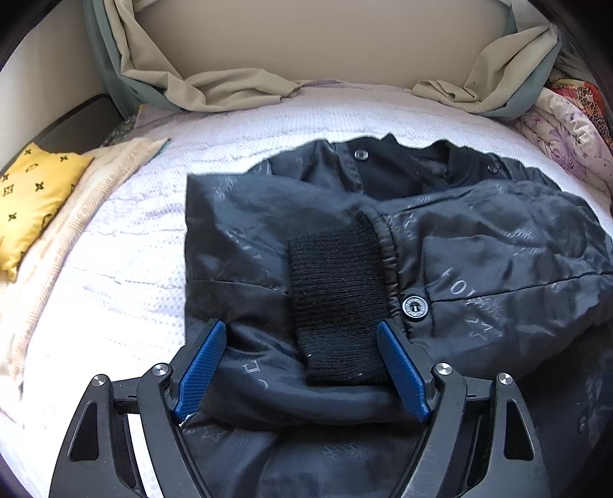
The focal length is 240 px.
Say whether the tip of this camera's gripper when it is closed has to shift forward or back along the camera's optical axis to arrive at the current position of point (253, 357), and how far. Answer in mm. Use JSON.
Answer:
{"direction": "back", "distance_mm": 29}

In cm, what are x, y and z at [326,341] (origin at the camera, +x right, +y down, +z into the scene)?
(1.2, 3.7, 10.2)

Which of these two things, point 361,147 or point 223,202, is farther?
point 361,147

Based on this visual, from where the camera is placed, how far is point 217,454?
85mm

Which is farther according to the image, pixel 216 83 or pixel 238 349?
pixel 216 83

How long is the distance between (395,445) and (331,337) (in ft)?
0.244

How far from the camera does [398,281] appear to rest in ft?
0.370

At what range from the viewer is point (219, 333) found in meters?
0.104

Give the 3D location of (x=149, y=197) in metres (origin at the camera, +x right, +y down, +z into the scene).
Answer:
(-0.232, -0.098, 0.304)

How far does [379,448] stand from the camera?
0.089 m

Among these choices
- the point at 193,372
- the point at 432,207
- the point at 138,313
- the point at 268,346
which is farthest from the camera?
the point at 138,313

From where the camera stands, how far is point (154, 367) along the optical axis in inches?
2.67

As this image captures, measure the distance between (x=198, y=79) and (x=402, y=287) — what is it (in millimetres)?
743

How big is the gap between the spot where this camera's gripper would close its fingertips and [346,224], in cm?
6.3

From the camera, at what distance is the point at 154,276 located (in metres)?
0.214

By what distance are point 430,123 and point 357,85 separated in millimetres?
338

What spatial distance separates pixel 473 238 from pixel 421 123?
15.12 inches

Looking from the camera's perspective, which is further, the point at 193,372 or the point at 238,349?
the point at 238,349

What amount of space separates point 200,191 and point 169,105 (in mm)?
605

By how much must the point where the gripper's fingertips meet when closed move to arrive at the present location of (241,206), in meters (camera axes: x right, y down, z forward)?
(-0.036, -0.068, 0.010)

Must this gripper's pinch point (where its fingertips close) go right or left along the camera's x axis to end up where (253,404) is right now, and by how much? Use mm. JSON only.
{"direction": "left", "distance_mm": 21}

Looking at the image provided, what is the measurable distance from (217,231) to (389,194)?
162 millimetres

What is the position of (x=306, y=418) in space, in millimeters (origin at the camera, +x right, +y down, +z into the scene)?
(3, 72, 90)

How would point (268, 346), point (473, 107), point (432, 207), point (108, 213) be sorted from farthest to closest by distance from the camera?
point (473, 107)
point (108, 213)
point (432, 207)
point (268, 346)

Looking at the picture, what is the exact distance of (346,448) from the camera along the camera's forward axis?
3.60 inches

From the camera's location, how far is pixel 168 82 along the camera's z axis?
1.419ft

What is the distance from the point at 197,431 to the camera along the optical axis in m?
0.099
